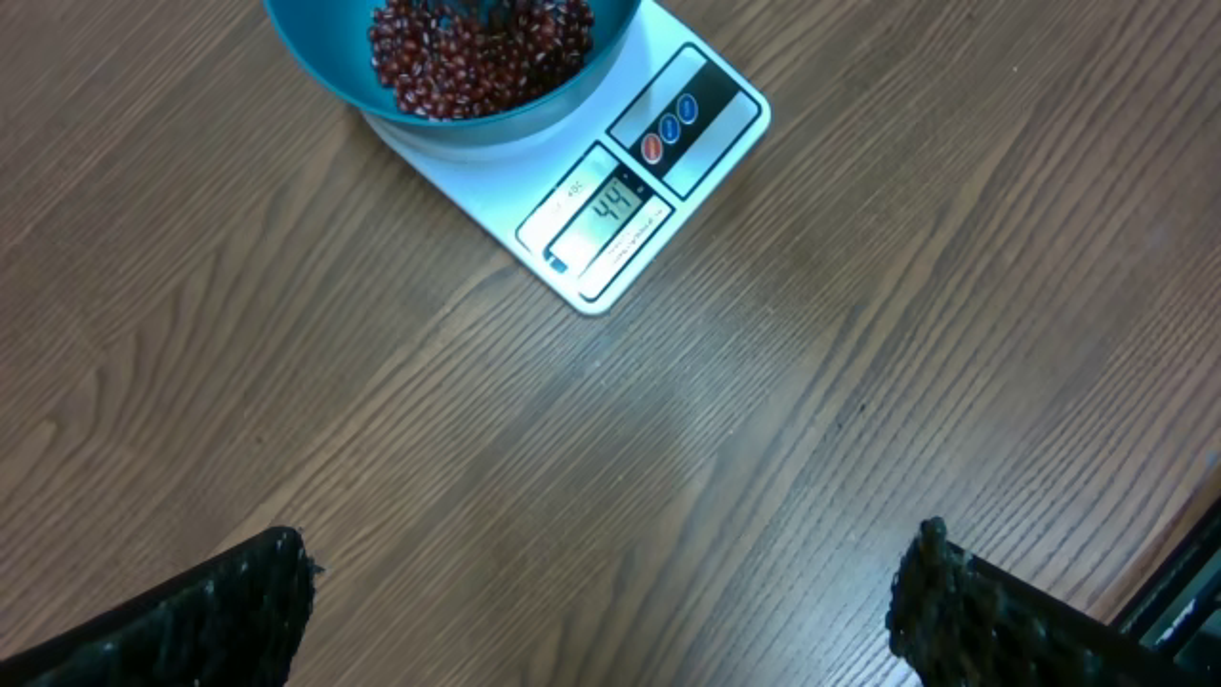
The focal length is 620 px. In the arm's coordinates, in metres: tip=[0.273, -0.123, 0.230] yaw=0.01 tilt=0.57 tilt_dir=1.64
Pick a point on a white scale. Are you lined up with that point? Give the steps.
White scale: pixel (582, 191)
Spot straight below the gripper: (628, 460)
Gap right in the image ≈ -0.025 m
Gap up in the image ≈ 0.140 m
Image right, in the arm's axes = (cos(yaw), sin(yaw)) = (cos(0.01), sin(0.01)) = (1.000, 0.010)
Image up, in the arm's axes = (-sin(yaw), cos(yaw)) = (-0.010, 1.000)
Move = gap right × image right + gap up × image up = -0.025 × (1.000, 0.010) + 0.140 × (-0.010, 1.000) = (-0.026, 0.140) m
Target = tip + move = (0.273, -0.123) + (-0.026, 0.140) = (0.247, 0.017) m
Length of the move = √((-0.026)² + 0.140²) = 0.142 m
Lined up (within 0.02 m)? 0.142 ≥ 0.02, so no
